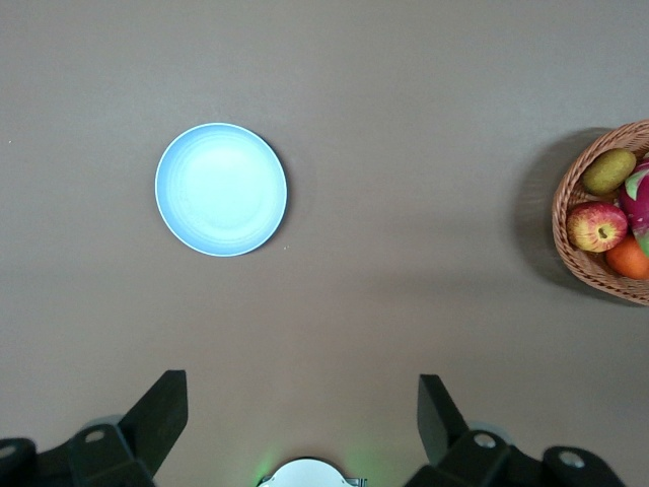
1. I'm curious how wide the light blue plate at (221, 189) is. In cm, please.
Around 20 centimetres, I'd say.
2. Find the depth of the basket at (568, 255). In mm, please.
Roughly 563 millimetres from the viewpoint.
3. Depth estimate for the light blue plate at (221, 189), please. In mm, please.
About 609 millimetres from the camera.
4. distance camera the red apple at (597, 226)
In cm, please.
54 centimetres or so.
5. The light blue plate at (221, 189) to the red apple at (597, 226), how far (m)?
0.55 metres
